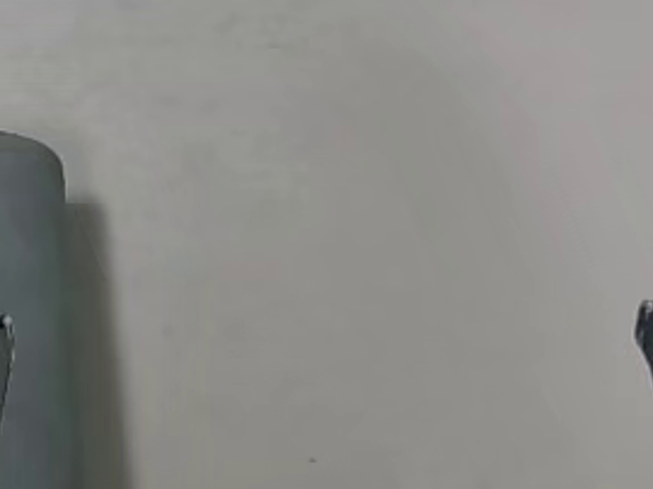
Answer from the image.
- Work out how far point (465, 279) is from the camera's viewpoint. No need to be exact. Write numbers in words.
- Two hundred fifty-five millimetres
- Who is nearer to the camera, point (344, 187) or point (27, 284)?
- Point (27, 284)
- Tell me the distance between the camera and point (54, 18). No need to be exact. Write numbers in words.
- Two hundred sixty-seven millimetres
- What distance separates point (44, 85) from the camera? No need to be exact. Write numbers in words.
- Two hundred fifty-two millimetres
- If you stretched a string from point (27, 284) straight to point (465, 279), how long would it be? No need to be exact. Write numbers in words.
- One hundred fifteen millimetres
